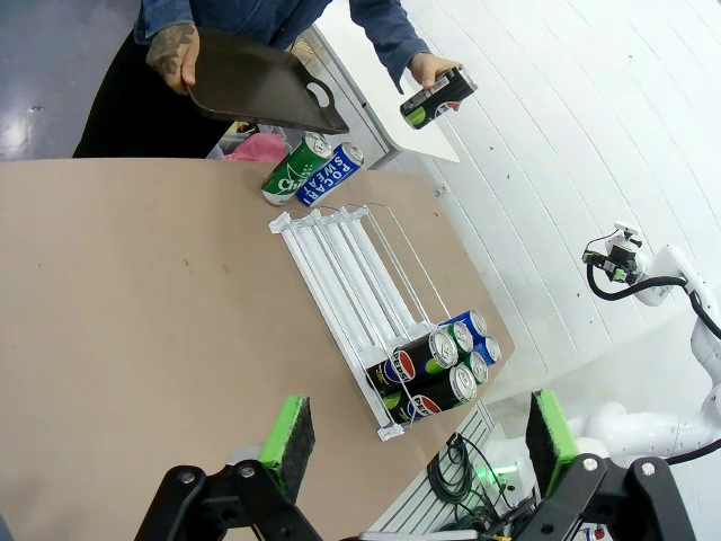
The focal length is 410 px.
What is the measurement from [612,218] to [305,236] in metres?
1.58

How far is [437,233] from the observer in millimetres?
1070

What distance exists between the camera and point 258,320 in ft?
1.74

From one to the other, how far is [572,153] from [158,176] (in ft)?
5.90

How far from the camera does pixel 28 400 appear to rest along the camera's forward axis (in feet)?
0.91

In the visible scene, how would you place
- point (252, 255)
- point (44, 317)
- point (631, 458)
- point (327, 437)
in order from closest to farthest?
point (44, 317) < point (327, 437) < point (252, 255) < point (631, 458)

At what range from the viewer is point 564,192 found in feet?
5.72

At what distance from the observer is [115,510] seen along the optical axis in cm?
29.1

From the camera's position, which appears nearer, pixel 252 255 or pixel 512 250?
pixel 252 255

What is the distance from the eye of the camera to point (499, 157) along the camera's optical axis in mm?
1919

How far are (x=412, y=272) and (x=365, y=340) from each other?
276 mm

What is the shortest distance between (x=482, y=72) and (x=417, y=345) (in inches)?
72.98

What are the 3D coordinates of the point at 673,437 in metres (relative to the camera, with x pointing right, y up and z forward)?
(0.690, -0.357, 0.652)

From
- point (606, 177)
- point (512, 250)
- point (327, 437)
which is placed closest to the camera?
point (327, 437)

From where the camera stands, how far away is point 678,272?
0.75 m

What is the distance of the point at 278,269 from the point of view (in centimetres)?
59.8

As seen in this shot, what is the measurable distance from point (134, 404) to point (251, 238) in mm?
303

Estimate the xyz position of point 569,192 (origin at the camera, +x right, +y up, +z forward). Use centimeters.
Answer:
(99.5, 39.0, 172.7)

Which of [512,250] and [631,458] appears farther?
[512,250]

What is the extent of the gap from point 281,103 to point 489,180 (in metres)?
1.48

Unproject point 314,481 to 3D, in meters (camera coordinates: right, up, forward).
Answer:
(-0.055, -0.262, 0.470)

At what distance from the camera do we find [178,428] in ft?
1.26

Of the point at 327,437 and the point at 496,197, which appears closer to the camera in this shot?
the point at 327,437
